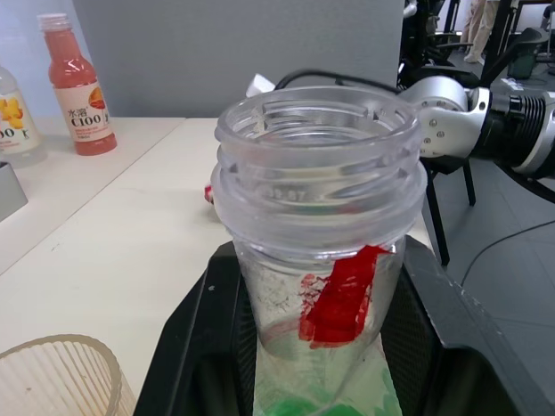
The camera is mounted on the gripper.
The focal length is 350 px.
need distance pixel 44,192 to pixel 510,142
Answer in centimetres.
Approx. 52.3cm
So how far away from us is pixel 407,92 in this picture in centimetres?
Approx. 28.8cm
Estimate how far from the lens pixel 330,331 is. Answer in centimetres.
Approx. 6.5cm
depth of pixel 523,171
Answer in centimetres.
Approx. 28.9cm
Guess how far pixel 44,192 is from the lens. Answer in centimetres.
Approx. 45.7cm
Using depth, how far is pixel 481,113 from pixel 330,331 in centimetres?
Approx. 26.8cm
